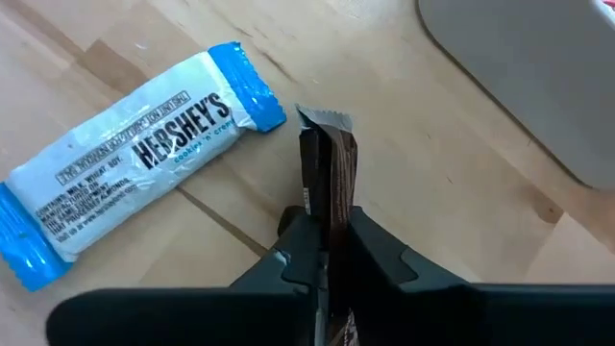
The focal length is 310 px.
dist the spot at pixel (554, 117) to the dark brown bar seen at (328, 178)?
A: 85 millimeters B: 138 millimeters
A
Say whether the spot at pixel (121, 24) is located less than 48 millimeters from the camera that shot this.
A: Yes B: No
B
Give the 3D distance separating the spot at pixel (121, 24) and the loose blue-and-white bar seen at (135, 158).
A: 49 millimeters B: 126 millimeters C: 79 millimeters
A
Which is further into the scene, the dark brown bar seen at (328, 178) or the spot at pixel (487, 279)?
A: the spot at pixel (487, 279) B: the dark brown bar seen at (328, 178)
A
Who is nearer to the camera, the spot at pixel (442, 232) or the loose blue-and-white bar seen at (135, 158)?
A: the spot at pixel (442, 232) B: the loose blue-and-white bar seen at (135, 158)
B
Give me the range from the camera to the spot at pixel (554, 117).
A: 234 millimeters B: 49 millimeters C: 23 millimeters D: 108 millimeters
D
